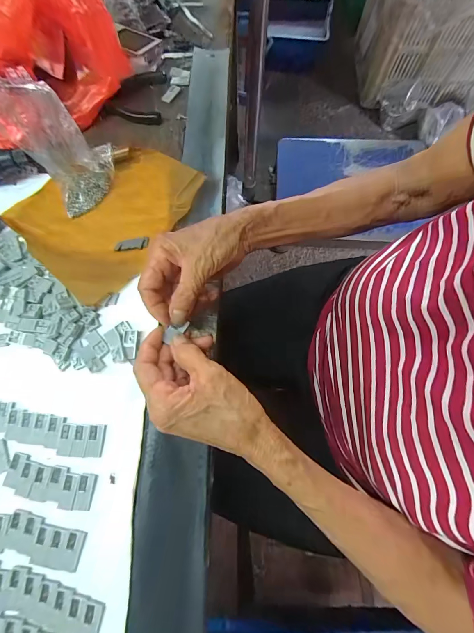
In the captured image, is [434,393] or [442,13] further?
[442,13]

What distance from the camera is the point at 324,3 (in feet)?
4.42

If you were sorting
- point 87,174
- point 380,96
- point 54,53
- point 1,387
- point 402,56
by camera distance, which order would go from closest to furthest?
point 1,387 → point 87,174 → point 54,53 → point 402,56 → point 380,96

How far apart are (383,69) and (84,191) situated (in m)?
1.31

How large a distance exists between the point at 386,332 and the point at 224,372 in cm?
13.9

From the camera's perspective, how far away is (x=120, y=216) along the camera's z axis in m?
0.36

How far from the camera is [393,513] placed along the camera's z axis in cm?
24.0

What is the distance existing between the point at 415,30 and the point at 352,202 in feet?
3.87

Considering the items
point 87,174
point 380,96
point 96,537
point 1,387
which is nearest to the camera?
point 96,537

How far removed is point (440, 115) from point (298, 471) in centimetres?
143.0

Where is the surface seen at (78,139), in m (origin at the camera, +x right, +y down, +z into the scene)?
(-0.182, -0.203, 0.333)

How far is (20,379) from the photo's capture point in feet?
0.99

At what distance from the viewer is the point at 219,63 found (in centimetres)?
43.4

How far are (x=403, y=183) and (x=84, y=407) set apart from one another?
1.240 ft

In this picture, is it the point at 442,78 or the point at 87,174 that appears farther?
the point at 442,78

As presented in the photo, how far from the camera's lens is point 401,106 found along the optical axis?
1217 mm

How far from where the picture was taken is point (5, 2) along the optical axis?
32.4 cm

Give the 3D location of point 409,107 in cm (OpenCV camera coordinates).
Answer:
(69.8, -85.4, 122.5)

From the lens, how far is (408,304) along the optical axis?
0.787 ft

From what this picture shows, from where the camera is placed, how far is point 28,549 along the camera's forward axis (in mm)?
258

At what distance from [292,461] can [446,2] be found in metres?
1.45

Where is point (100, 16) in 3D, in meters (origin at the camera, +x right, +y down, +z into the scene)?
(-0.168, -0.369, 0.350)
